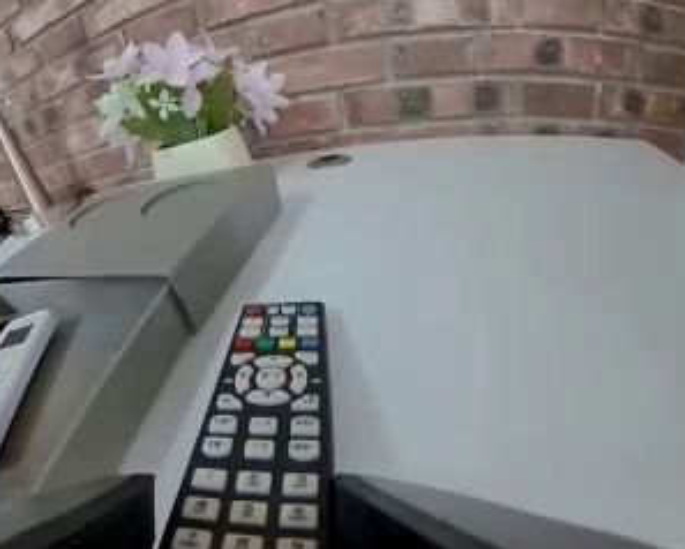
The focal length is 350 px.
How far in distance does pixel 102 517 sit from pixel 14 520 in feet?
0.074

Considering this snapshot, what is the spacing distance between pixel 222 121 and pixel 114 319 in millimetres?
270

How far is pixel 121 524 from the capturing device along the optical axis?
0.069 meters

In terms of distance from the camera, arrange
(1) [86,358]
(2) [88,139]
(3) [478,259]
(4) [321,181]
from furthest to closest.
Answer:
1. (2) [88,139]
2. (4) [321,181]
3. (3) [478,259]
4. (1) [86,358]

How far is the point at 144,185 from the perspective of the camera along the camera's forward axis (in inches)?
13.52

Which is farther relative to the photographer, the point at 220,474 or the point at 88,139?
the point at 88,139

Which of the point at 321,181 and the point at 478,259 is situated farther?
the point at 321,181

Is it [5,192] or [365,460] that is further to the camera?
[5,192]

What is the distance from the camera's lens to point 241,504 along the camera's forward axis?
9.0 cm

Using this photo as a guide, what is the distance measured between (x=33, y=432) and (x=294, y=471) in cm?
16.6

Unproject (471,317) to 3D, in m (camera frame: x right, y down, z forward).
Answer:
(0.074, 0.023, 0.202)

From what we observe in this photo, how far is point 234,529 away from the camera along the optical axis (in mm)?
85

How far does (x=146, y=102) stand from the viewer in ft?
1.021

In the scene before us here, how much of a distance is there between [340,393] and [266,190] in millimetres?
210

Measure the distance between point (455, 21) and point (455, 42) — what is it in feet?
0.088

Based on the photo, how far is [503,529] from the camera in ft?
0.216

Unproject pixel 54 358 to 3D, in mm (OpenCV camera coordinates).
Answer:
(-200, 58, 185)

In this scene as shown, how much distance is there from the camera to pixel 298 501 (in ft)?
0.308

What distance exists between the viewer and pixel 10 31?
1.244 ft

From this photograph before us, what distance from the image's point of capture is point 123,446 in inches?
5.22

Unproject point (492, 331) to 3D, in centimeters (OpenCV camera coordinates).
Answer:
(8.3, 2.9, 19.2)

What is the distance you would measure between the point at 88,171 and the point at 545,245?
71.8 centimetres

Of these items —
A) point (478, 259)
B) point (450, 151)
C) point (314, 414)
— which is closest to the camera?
point (314, 414)
